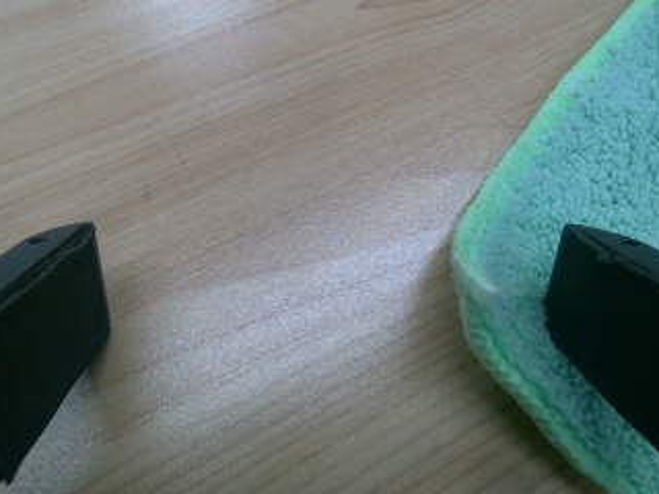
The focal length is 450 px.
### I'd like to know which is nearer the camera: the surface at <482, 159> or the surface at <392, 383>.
surface at <392, 383>

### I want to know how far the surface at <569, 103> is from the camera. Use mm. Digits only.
112

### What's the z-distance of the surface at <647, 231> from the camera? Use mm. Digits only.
100

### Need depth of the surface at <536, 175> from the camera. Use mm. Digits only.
102

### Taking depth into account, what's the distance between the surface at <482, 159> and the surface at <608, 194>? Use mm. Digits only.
28

